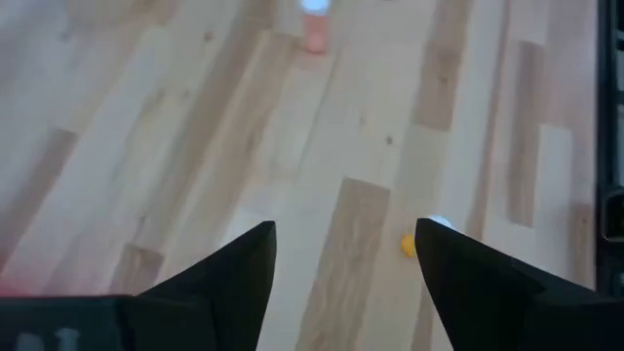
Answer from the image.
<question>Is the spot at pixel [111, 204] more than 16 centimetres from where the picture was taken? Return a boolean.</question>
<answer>True</answer>
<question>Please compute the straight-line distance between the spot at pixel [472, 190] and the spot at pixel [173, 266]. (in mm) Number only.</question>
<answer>284</answer>
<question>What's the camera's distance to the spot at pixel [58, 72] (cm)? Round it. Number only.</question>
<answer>33</answer>
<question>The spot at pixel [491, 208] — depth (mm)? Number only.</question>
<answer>294</answer>
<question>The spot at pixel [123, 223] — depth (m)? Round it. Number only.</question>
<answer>0.29</answer>
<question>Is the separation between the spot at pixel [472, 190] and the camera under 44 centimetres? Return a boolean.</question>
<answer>True</answer>
